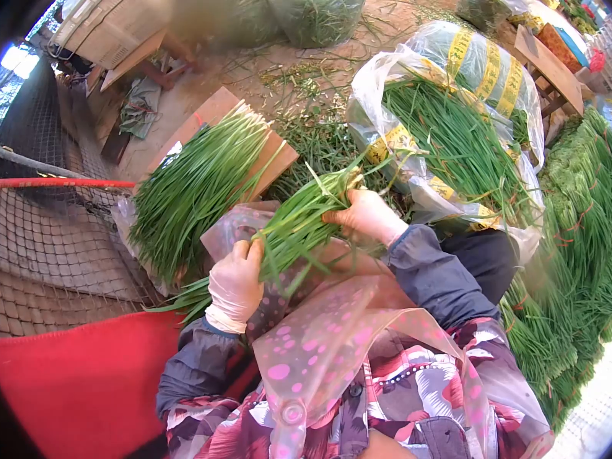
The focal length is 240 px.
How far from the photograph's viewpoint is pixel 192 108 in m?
0.919

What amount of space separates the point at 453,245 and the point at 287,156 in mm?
428

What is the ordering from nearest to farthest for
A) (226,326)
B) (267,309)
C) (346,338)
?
(346,338) < (226,326) < (267,309)

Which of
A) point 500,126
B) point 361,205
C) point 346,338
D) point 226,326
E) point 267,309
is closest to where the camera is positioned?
point 346,338

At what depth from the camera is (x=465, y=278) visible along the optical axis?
10.62 inches

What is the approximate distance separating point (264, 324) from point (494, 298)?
44.2 centimetres

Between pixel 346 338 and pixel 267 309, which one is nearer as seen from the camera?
pixel 346 338

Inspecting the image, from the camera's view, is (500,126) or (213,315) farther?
(500,126)

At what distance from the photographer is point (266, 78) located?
2.789 feet

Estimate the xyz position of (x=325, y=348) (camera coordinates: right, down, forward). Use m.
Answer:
(0.018, 0.121, 0.217)

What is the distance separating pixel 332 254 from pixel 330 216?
93 millimetres

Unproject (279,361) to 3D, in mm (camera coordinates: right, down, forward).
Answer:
(-31, 143, 227)

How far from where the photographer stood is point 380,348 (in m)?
0.214

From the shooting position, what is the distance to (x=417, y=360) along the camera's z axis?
0.571 feet

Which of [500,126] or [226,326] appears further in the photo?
[500,126]

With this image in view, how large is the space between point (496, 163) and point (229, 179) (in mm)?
639

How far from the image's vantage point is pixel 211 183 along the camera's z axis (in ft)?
1.594

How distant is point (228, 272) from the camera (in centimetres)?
29.8

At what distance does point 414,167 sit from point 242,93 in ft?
2.659

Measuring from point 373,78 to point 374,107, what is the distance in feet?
0.237

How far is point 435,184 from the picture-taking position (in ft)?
1.497

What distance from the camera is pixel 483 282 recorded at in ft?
1.104

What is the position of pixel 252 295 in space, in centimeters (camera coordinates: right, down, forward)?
(-7.4, 9.1, 30.9)
